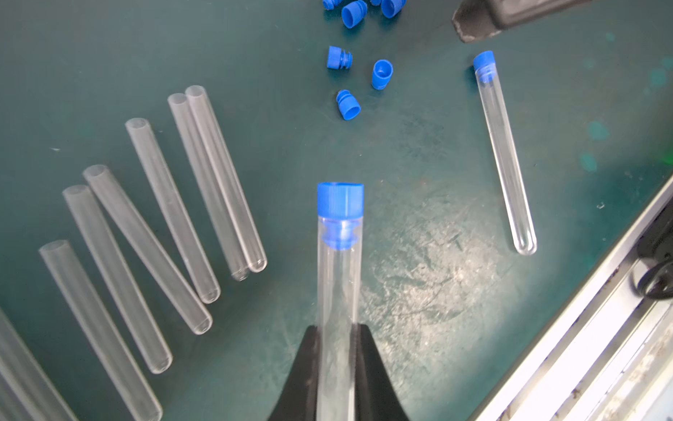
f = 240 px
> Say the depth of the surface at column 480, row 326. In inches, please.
7.6 in
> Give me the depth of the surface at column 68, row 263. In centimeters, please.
19.0 cm
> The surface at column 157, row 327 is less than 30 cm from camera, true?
Yes
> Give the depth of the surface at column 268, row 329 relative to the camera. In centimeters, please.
18.9 cm
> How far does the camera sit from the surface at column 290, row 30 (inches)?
8.4 in
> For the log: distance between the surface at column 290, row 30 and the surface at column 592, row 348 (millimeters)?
351 mm
